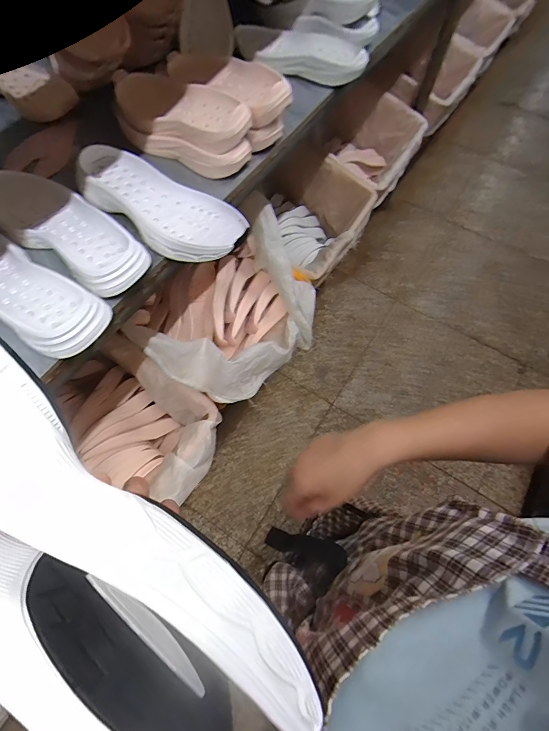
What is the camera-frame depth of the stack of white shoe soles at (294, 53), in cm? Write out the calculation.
Edge pixels: (234, 34), (365, 69)
Actual size parallel to the image plane ~ 27.8 cm
Apparent size = sqrt((365 - 234)**2 + (69 - 34)**2) = 136 px
Focal length ~ 360 px
Depth = focal length * actual size / apparent size = 360 * 27.8 / 136 = 73.6 cm
